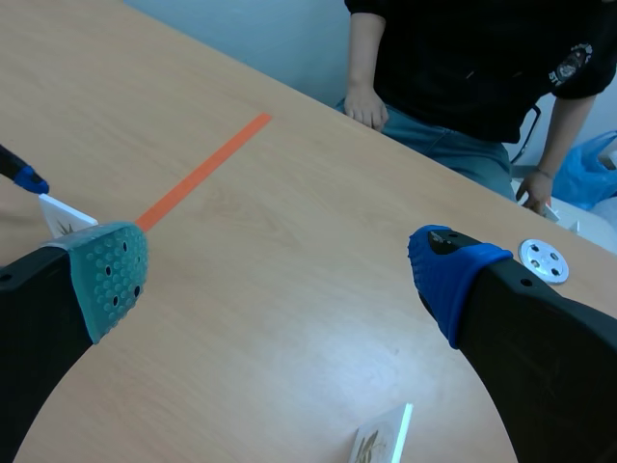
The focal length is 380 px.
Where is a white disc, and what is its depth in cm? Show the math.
Position in the image: (544, 258)
Edges: (522, 243), (566, 278)
Apparent size = √((566 - 522)² + (278 - 243)²) = 56 px
Actual size ≈ 7.9 cm
Distance = focal length × actual size / apparent size = 380 × 7.9 / 56 = 53.6 cm
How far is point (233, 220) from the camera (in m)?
0.467
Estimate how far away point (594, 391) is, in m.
0.059
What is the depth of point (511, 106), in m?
0.810
